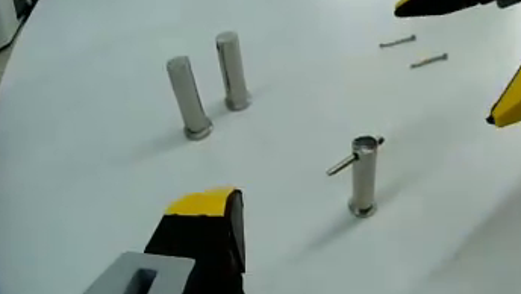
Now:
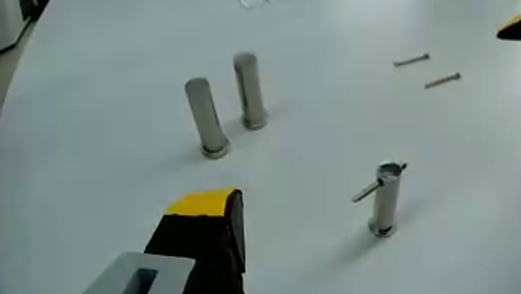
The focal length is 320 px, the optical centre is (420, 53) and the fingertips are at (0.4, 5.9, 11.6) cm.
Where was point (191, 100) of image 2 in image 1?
[173, 82]
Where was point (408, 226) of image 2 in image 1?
[389, 205]
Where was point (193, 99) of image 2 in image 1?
[175, 81]
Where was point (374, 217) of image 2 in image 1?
[354, 196]
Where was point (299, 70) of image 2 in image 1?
[283, 52]
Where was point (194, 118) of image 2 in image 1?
[177, 101]
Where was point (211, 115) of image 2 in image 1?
[193, 97]
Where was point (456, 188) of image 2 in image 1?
[439, 166]
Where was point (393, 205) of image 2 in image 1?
[371, 182]
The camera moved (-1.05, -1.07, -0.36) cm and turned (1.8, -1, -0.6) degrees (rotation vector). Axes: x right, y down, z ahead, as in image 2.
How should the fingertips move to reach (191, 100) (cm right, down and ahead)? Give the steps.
Same point in image 1: (173, 82)
Lens distortion: too large to triangulate
Estimated depth ≈ 18.2 cm
Right of the camera ≈ -16.1 cm
Down from the camera ≈ 3.3 cm
From the fingertips = (right, down, depth) - fingertips = (-16.1, 3.3, 18.2) - (0.4, 5.9, 11.6) = (-16.5, -2.6, 6.6) cm
Is that point where the fingertips would close? no
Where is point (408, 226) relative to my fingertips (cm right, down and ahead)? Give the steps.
Same point in image 1: (389, 205)
Lens distortion: too large to triangulate
Estimated depth ≈ 19.8 cm
Right of the camera ≈ -0.8 cm
Down from the camera ≈ 11.9 cm
From the fingertips = (right, down, depth) - fingertips = (-0.8, 11.9, 19.8) - (0.4, 5.9, 11.6) = (-1.2, 6.0, 8.2) cm
Is that point where the fingertips would close? no
